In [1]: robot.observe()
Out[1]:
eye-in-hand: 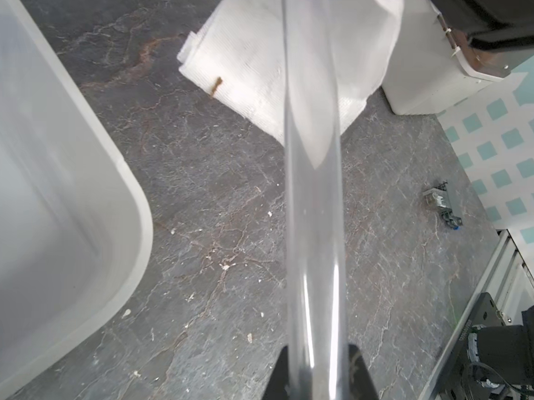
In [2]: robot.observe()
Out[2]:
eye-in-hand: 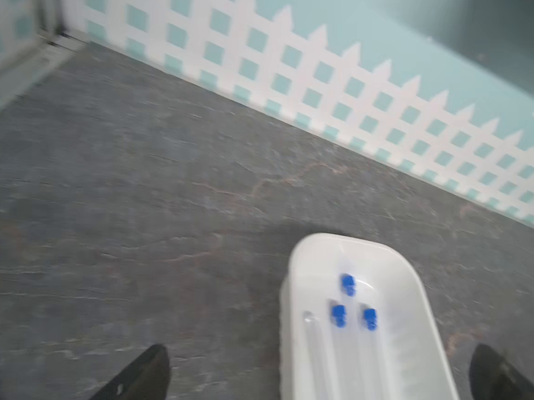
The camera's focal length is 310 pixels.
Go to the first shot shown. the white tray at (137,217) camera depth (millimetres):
178
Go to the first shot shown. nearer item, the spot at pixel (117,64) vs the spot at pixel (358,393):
spot at pixel (358,393)
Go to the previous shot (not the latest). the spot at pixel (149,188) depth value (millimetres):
249
